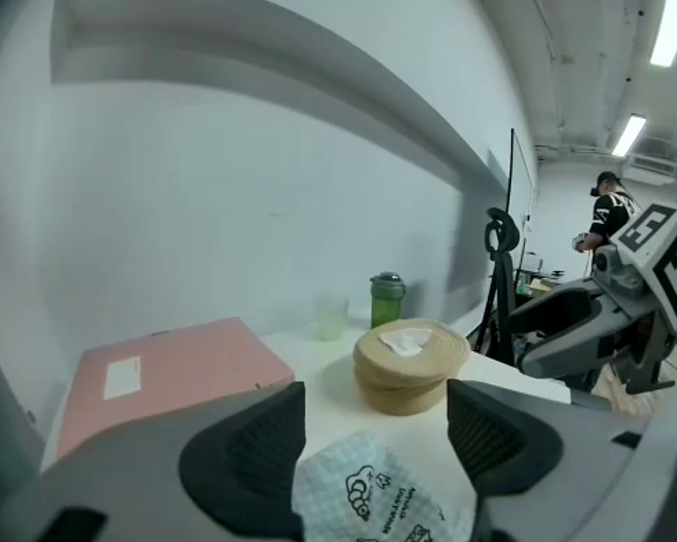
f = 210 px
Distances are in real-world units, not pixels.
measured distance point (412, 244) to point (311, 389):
76 centimeters
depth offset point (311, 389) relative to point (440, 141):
-49 centimeters
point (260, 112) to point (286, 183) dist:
19 centimeters
